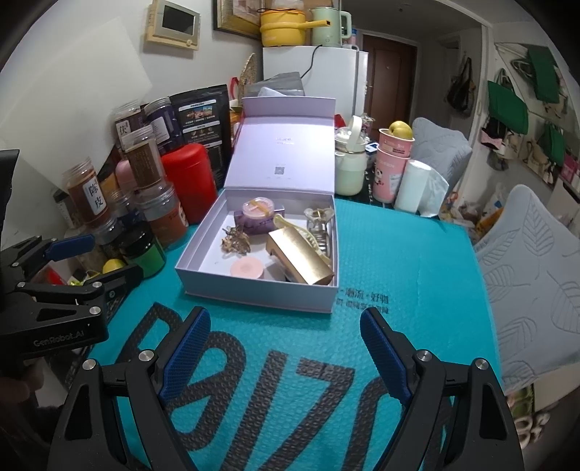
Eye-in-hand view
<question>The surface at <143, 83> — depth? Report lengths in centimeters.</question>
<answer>33.6 centimeters.</answer>
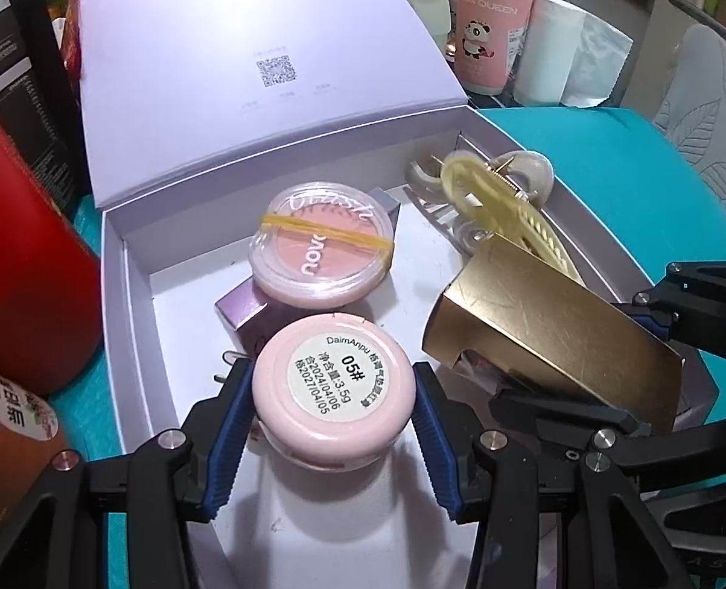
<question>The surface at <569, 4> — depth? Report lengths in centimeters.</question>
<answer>25.2 centimeters.</answer>
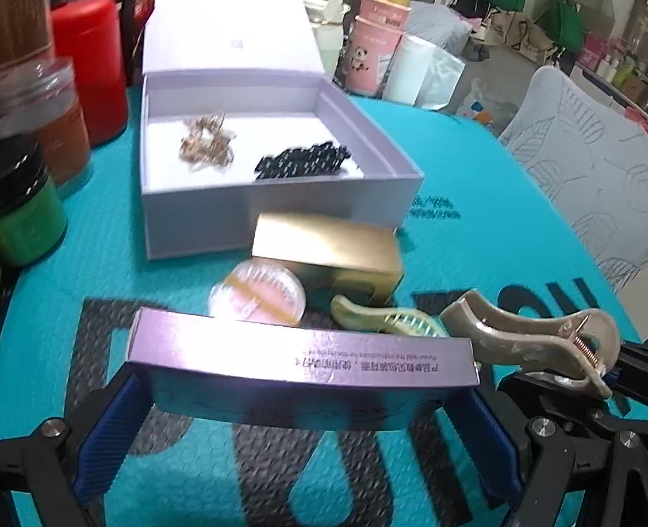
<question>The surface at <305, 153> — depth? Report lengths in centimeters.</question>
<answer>31.8 centimeters.</answer>
